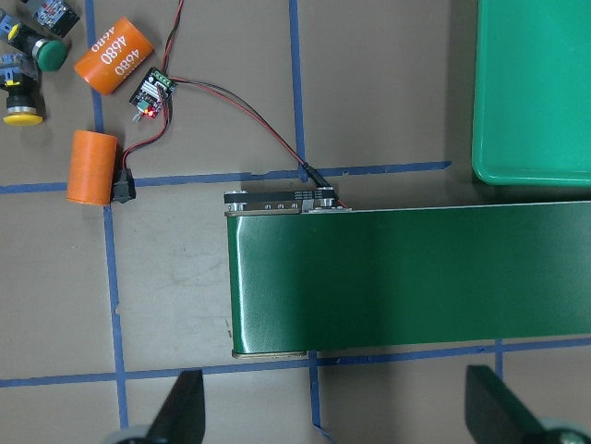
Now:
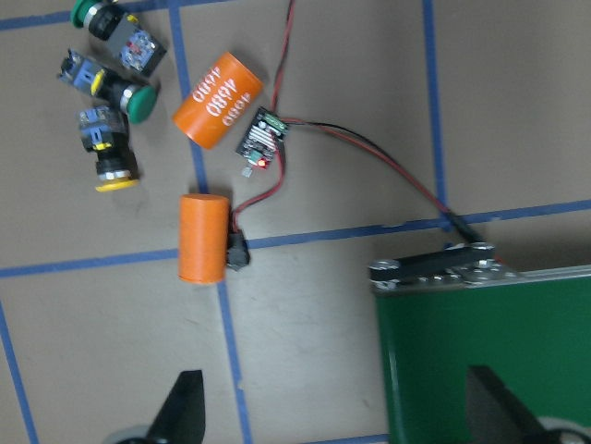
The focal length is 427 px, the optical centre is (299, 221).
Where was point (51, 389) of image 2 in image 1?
out of view
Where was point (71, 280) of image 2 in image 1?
out of view
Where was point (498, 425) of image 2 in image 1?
on the gripper
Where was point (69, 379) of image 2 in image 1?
out of view
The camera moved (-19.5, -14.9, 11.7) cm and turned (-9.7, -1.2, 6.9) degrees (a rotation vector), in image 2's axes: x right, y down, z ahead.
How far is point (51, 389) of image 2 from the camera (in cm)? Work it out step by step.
Match in image 1: out of view, so can't triangulate
Estimated depth ≈ 42.0 cm
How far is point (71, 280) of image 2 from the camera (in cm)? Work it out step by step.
Match in image 1: out of view, so can't triangulate
Estimated depth ≈ 39.8 cm
